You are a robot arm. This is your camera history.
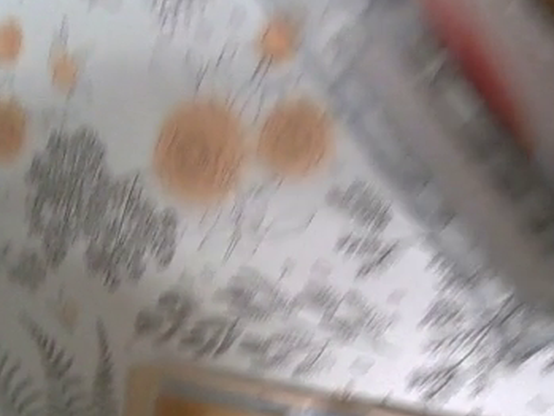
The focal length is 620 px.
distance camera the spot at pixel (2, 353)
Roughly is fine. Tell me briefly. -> Roughly 29 cm from the viewpoint.
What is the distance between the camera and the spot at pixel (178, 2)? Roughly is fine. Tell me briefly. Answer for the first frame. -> Somewhere near 26 cm.
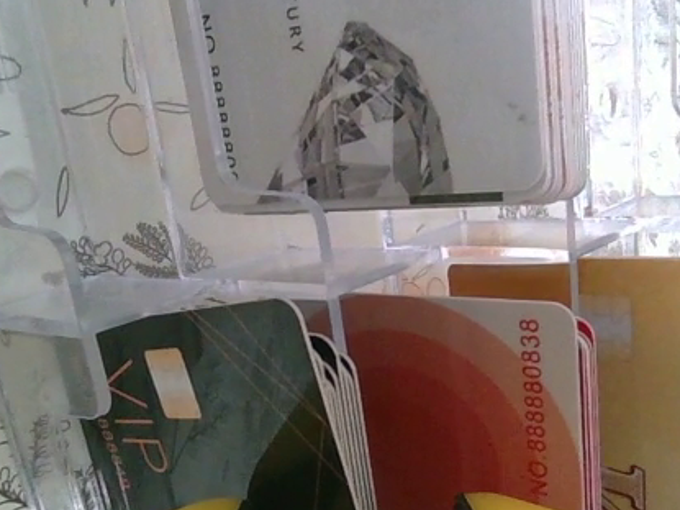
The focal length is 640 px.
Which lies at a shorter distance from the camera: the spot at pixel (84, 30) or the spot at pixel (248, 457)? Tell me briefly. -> The nearer one is the spot at pixel (248, 457).
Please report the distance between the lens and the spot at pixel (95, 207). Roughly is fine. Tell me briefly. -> Somewhere near 12 cm.
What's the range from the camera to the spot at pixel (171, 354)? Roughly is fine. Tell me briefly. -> About 9 cm from the camera.
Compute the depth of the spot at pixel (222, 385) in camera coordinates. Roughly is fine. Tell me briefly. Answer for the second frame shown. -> The spot at pixel (222, 385) sits about 9 cm away.
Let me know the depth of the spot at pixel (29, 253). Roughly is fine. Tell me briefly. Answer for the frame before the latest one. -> About 29 cm.
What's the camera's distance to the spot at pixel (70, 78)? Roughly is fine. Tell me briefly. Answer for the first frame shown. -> Looks like 28 cm.
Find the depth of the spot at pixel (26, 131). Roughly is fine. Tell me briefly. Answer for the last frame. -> Approximately 11 cm.
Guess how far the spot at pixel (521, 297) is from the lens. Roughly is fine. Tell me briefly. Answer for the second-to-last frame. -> The depth is 19 cm.
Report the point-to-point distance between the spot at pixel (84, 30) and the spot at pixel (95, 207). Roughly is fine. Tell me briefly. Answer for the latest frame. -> Looks like 3 cm.
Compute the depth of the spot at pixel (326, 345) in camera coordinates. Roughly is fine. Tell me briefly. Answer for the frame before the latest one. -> Depth: 22 cm.
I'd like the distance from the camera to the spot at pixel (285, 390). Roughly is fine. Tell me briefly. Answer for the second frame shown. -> Depth: 8 cm.
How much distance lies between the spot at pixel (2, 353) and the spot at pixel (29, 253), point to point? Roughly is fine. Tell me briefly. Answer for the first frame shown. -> Approximately 5 cm.
